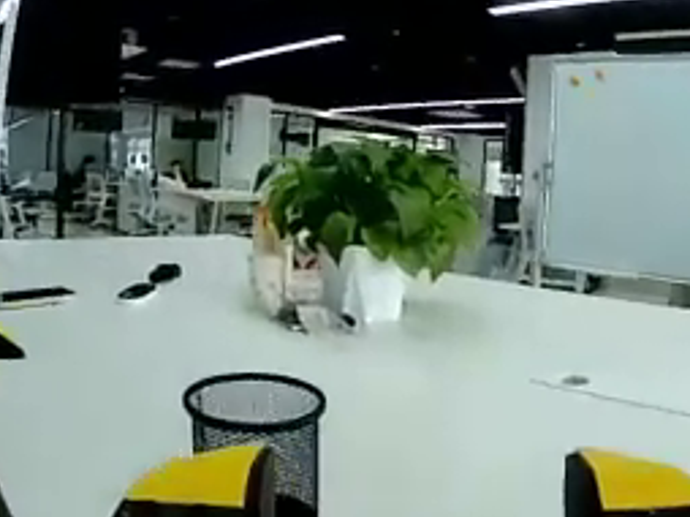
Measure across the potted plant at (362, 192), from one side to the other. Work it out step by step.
Actual span ≈ 24.2 cm
Opposite edges: (329, 146), (417, 270)
Apparent span = √((417 - 329)² + (270 - 146)²) = 152 px
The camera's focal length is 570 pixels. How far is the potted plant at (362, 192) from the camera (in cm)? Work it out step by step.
Depth = focal length × actual span / apparent span = 570 × 24.2 / 152 = 90.8 cm
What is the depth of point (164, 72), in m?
5.867
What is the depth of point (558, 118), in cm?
158.3
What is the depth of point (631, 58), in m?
1.440
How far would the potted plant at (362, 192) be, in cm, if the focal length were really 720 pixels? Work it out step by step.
Depth = focal length × actual span / apparent span = 720 × 24.2 / 152 = 114.6 cm
